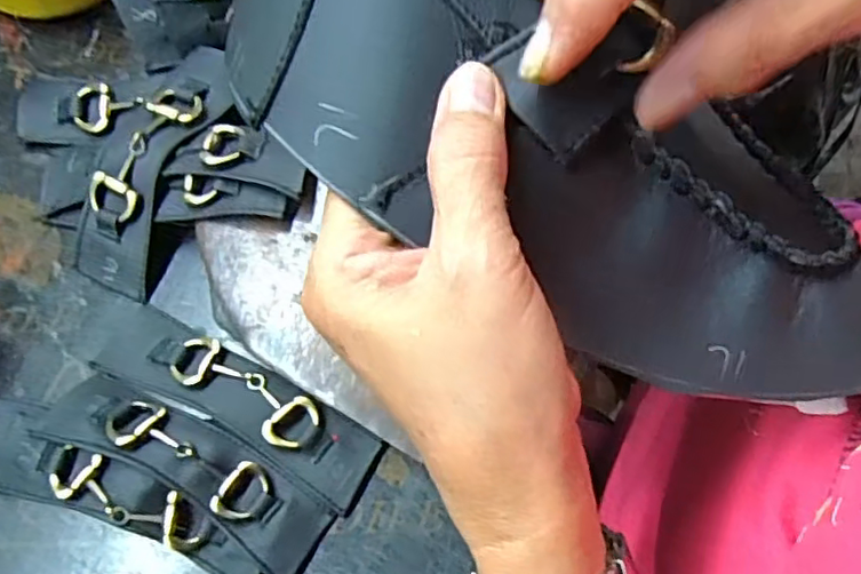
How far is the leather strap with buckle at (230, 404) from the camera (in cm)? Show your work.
Edges: (96, 320), (368, 484)
True span ≈ 14.2 cm
Apparent span = √((368 − 96)² + (484 − 320)²) = 318 px
Focal length ≈ 700 px
Depth = focal length × true span / apparent span = 700 × 14.2 / 318 = 31.3 cm
